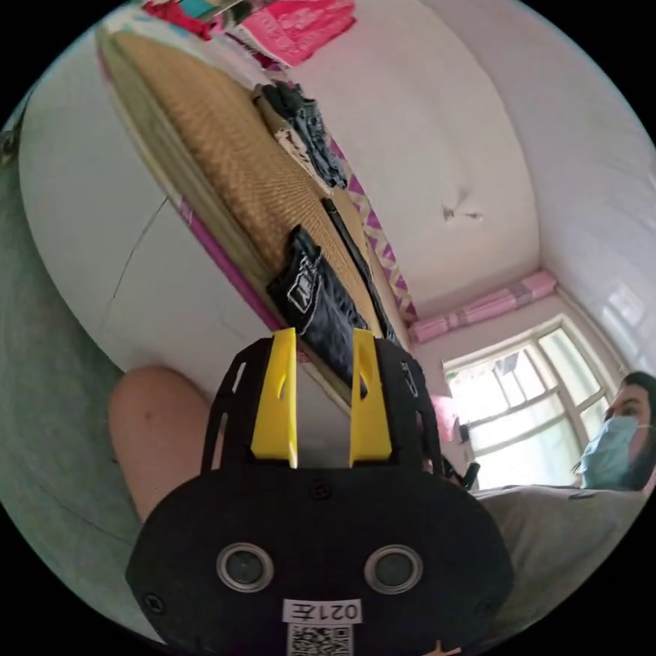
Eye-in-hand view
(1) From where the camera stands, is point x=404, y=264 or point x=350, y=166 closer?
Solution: Point x=350, y=166
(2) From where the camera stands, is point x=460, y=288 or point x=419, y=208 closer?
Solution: Point x=419, y=208
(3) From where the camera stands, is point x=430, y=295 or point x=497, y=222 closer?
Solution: Point x=497, y=222
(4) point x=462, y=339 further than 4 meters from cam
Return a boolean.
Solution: False
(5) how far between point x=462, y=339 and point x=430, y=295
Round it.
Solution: 1.0 meters
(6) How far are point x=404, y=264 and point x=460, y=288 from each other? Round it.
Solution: 1.1 meters
